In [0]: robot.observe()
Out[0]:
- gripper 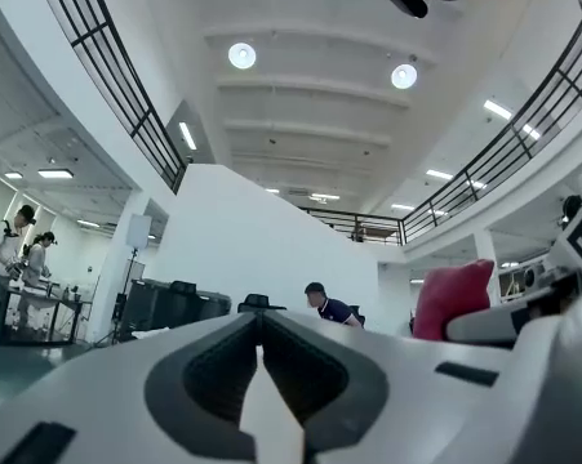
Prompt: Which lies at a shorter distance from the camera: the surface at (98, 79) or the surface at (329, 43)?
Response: surface at (98, 79)

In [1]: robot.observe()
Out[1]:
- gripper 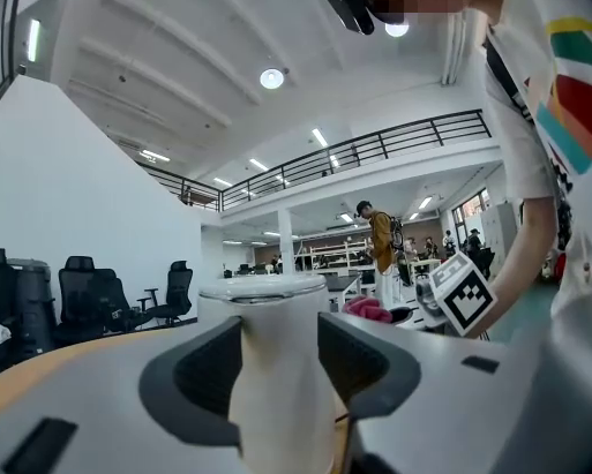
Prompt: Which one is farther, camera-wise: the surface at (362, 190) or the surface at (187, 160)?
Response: surface at (187, 160)

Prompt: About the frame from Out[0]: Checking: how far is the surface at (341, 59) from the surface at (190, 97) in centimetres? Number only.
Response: 380

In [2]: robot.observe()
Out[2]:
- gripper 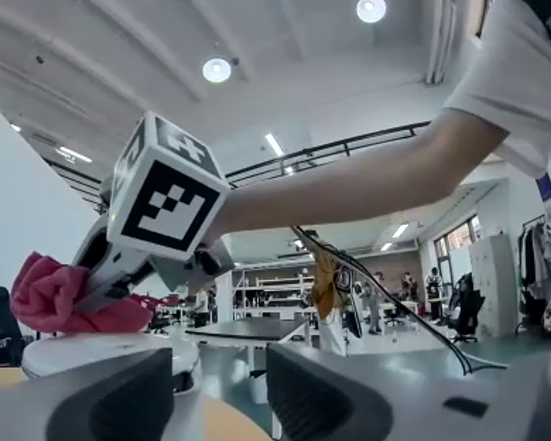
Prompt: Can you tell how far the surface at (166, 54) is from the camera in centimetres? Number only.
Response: 396

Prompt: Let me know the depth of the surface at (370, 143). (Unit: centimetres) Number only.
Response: 429

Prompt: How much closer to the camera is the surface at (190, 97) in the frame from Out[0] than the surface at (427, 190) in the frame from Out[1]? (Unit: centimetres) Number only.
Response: 78

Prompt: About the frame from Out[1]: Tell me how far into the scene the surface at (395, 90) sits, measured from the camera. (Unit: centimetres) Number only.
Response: 360

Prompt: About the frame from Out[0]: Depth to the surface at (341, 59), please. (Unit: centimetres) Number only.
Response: 378

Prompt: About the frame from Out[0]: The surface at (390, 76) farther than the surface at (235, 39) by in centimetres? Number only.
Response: 78

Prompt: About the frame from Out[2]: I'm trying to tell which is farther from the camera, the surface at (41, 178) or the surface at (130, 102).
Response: surface at (130, 102)

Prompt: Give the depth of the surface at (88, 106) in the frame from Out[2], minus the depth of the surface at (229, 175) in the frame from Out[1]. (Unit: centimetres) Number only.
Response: -359

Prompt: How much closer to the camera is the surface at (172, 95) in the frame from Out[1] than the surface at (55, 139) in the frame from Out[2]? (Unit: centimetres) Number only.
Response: 73

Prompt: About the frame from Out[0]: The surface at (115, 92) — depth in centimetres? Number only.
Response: 159

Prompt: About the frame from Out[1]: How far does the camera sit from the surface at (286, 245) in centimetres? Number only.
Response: 434

